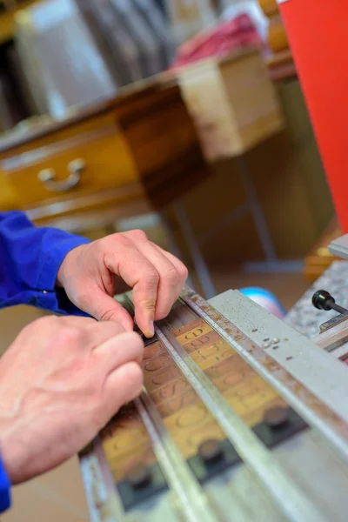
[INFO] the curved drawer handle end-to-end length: 0.3 ft
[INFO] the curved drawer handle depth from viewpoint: 5.1 ft
